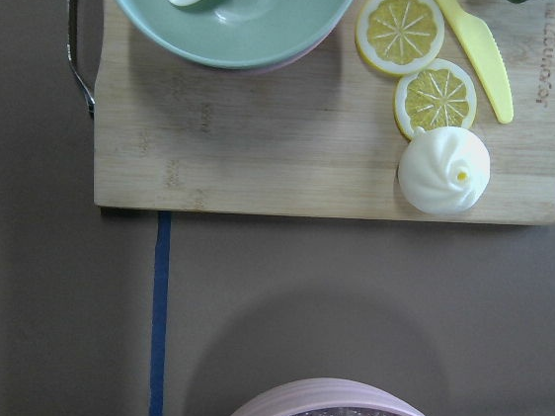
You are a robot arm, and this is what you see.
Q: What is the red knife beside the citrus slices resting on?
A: The knife is yellow, not red, and it is resting on the board.
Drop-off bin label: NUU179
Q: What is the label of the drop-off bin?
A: The drop-off bin label is NUU179.
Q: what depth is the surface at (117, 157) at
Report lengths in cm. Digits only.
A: 30.2
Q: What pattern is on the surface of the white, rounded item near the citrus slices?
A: Swirled, curving ridges
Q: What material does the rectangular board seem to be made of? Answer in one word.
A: Wood
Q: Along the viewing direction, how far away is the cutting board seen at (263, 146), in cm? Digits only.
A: 30.9
